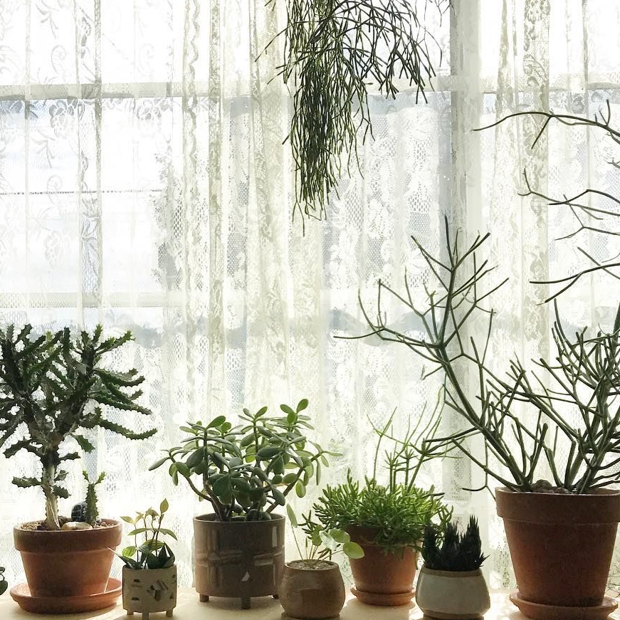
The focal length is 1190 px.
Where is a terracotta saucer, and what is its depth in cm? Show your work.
Position in the image: (66, 602)
Opposite edges: (13, 599), (120, 596)
Size in pixels = √((120 − 13)² + (599 − 596)²) = 107 px
Real size ≈ 16.5 cm
Distance from the camera = focal length × real size ÷ size in pixels = 1190 × 16.5 ÷ 107 = 183.5 cm
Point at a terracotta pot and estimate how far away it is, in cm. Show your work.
Position in the image: (560, 544)
Opposite edges: (547, 492), (576, 606)
Size in pixels = √((576 − 547)² + (606 − 492)²) = 118 px
Real size ≈ 17.2 cm
Distance from the camera = focal length × real size ÷ size in pixels = 1190 × 17.2 ÷ 118 = 173.5 cm
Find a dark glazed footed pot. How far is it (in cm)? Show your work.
Position in the image: (238, 558)
Opposite edges: (193, 559), (284, 557)
Size in pixels = √((284 − 193)² + (559 − 557)²) = 91 px
Real size ≈ 13.7 cm
Distance from the camera = focal length × real size ÷ size in pixels = 1190 × 13.7 ÷ 91 = 179.2 cm
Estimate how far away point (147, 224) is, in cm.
203.6
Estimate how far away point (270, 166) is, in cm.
198.3
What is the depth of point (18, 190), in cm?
203.9
